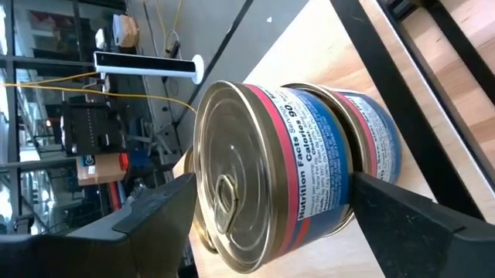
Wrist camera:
Estimate depth: the gold-lidded can located at (274, 163). Give it in centimeters. Just the number.
8.7

In the wrist view, how should the gripper be shifted to sit in line with the gold-lidded can located at (274, 163) (centimeters)? Just the number. Use signs: + is right and down.
[-0.3, -1.7]

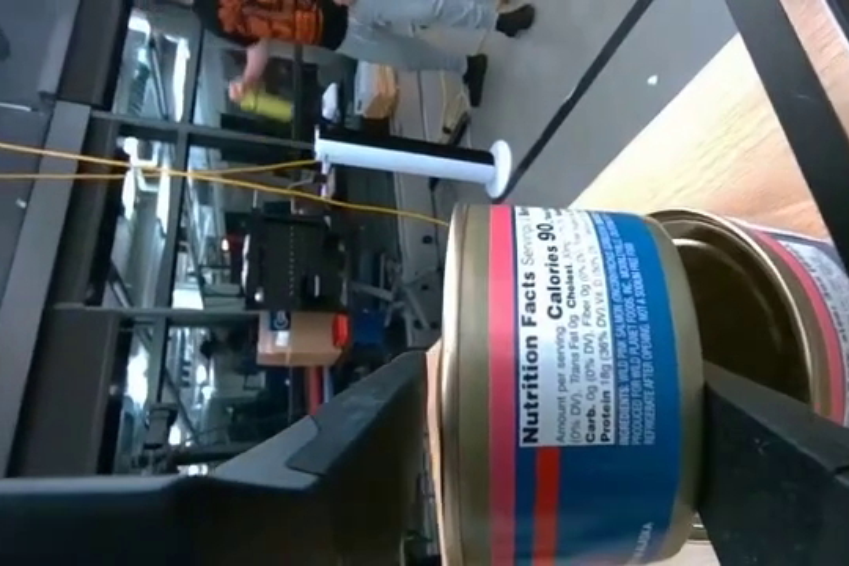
Estimate depth: the gold-lidded can located at (571, 395). Give it in centimeters. Just the number.
8.2

